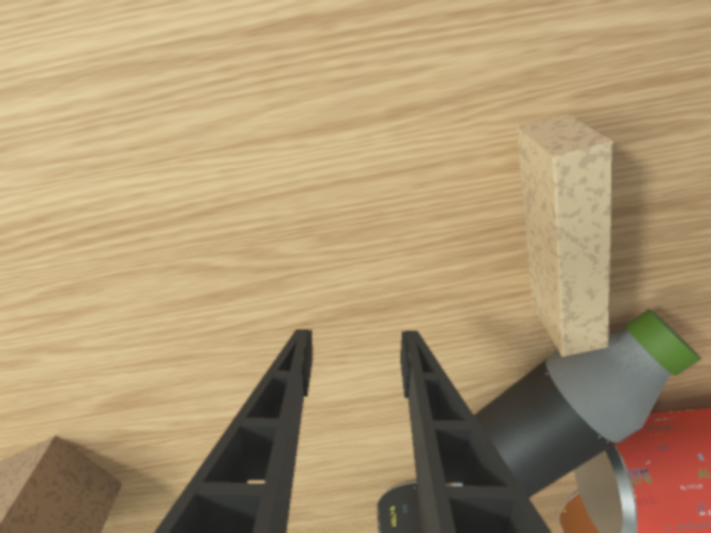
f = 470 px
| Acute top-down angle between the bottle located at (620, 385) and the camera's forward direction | 41 degrees |
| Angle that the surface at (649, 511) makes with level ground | 31 degrees |
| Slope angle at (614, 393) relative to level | 42 degrees |
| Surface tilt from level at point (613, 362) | 68 degrees |
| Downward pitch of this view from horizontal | 58 degrees |
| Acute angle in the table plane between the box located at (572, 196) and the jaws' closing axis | 74 degrees |
